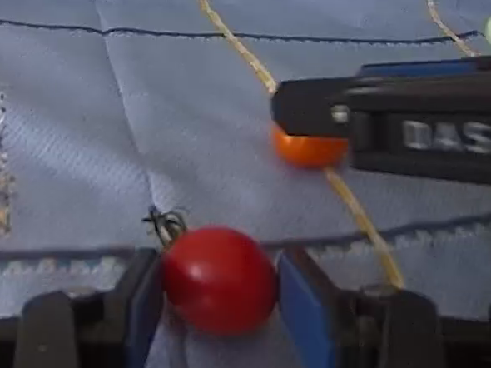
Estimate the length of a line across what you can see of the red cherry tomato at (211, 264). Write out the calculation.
Real size ≈ 2.7 cm
Edges: (194, 329), (221, 227)
Size in pixels = √((221 - 194)² + (329 - 227)²) = 106 px
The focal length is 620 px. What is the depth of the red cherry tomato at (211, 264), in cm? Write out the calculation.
Depth = focal length × real size / size in pixels = 620 × 2.7 / 106 = 15.8 cm
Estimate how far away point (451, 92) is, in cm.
12.7
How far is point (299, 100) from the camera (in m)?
0.194
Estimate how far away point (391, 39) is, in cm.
38.1
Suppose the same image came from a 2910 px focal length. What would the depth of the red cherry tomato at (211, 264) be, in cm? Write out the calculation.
Depth = focal length × real size / size in pixels = 2910 × 2.7 / 106 = 74.1 cm
